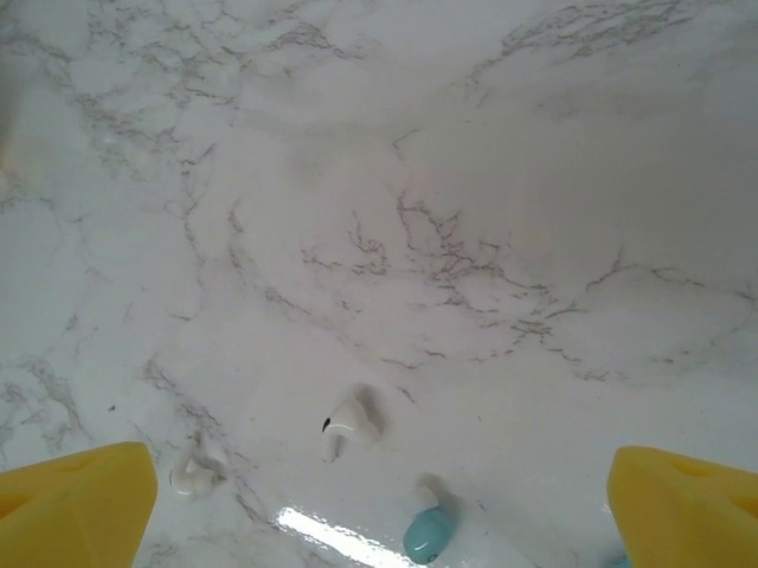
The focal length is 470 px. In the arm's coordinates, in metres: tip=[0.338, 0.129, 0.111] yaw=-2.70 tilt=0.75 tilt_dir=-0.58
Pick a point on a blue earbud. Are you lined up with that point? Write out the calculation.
Blue earbud: pixel (426, 535)
Where the gripper would land if lowered vertically: (494, 416)
Error right in the image ≈ -0.024 m
Error up in the image ≈ -0.044 m
Image right, in the arm's axes = (cos(yaw), sin(yaw)) = (cos(-2.70), sin(-2.70)) = (-0.904, -0.427)
Image up, in the arm's axes = (-sin(yaw), cos(yaw)) = (0.427, -0.904)
Move = error right × image right + error up × image up = -0.024 × (-0.904, -0.427) + (-0.044) × (0.427, -0.904) = (0.003, 0.050) m
Target = tip + move = (0.338, 0.129) + (0.003, 0.050) = (0.341, 0.179) m
Distance to move = √(0.003² + 0.050²) = 0.050 m
Lined up (within 0.02 m)? 0.050 ≥ 0.02, so no
